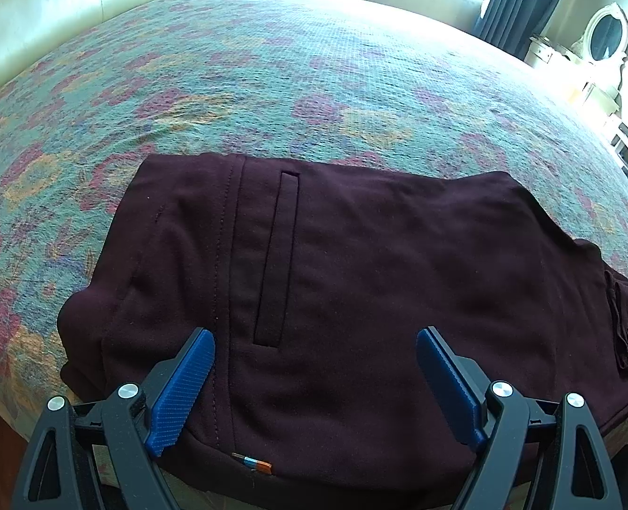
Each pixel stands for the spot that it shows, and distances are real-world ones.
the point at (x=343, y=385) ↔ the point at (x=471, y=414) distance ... 2 inches
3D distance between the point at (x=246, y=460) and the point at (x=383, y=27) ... 34 inches
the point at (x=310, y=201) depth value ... 6 inches
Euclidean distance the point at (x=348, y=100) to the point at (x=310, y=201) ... 7 inches
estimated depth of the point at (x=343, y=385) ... 4 inches
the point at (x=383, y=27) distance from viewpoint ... 23 inches
